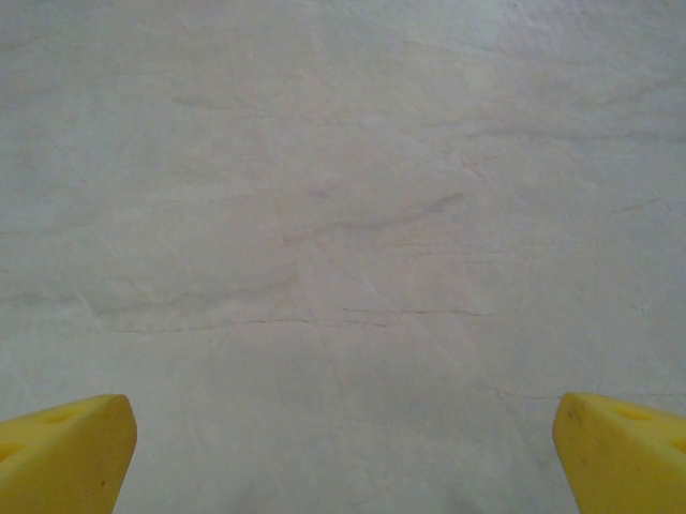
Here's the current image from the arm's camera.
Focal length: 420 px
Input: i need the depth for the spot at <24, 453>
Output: 6.5 centimetres.
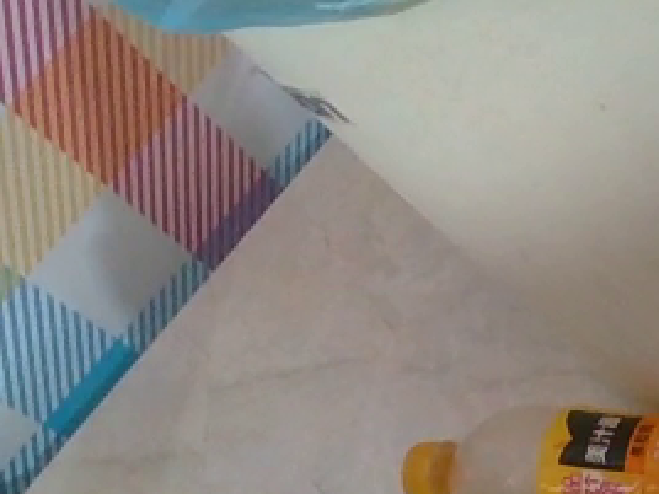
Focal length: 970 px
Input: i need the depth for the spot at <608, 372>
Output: 39.0 centimetres.
